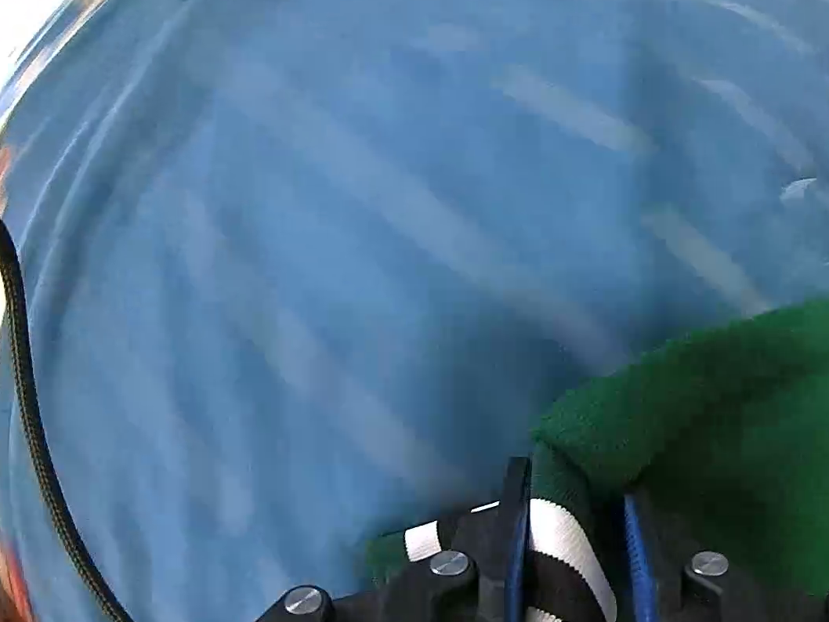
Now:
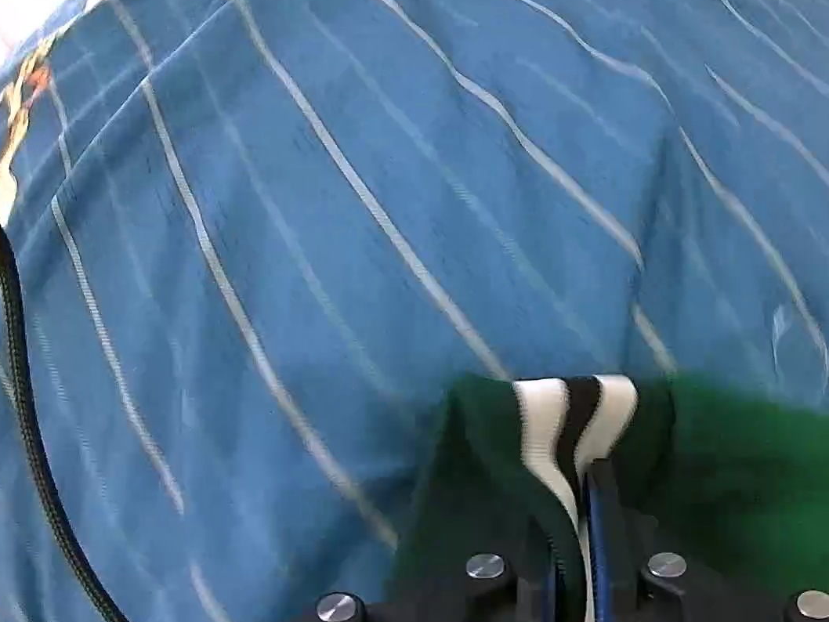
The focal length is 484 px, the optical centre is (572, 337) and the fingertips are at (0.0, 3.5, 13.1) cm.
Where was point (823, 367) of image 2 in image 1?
out of view
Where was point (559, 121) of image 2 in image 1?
[528, 49]
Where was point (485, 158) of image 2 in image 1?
[463, 97]
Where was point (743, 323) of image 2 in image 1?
[761, 195]
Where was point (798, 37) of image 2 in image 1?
out of view
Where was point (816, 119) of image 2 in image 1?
out of view
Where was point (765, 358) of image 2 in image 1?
[785, 223]
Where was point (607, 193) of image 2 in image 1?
[593, 106]
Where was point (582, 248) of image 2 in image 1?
[583, 162]
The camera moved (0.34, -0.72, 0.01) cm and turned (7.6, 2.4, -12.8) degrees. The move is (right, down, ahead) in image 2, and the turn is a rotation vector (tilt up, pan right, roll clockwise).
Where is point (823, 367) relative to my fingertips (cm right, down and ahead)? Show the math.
Same point in image 1: out of view, so can't triangulate
Depth by eye ≈ 15.7 cm
Right of the camera ≈ 9.1 cm
Down from the camera ≈ 1.1 cm
From the fingertips = (right, down, depth) − fingertips = (9.1, 1.1, 15.7) − (0.0, 3.5, 13.1) = (9.1, -2.4, 2.6) cm
Between the fingers? no
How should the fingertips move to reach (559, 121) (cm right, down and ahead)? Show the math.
Same point in image 1: (528, 49)
Lens distortion: too large to triangulate
Depth by eye ≈ 15.5 cm
Right of the camera ≈ -0.4 cm
Down from the camera ≈ -7.4 cm
From the fingertips = (right, down, depth) − fingertips = (-0.4, -7.4, 15.5) − (0.0, 3.5, 13.1) = (-0.4, -10.9, 2.4) cm
Between the fingers? no
